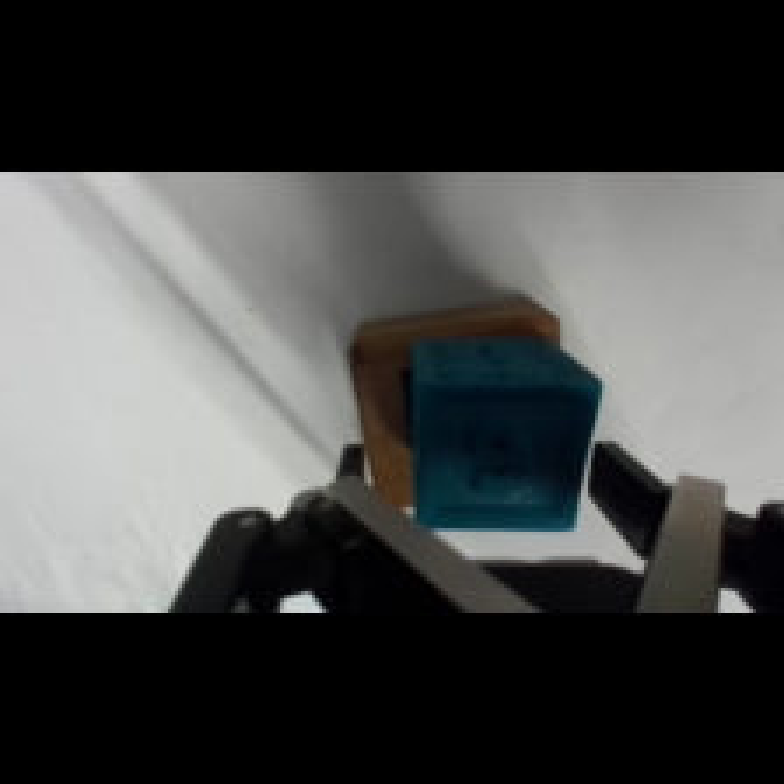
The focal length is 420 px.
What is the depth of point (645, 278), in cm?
19.7
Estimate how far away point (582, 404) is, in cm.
13.5
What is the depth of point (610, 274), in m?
0.20
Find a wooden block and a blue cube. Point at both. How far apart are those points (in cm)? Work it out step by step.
Wooden block: at (379, 355), depth: about 17.6 cm
Blue cube: at (502, 428), depth: about 13.9 cm
Difference across the image: about 5.0 cm
Depth difference = 17.6 - 13.9 = 3.7 cm
Total distance = sqrt(difference across the image^2 + depth difference^2) = sqrt(5.0^2 + 3.7^2) = 6.2 cm
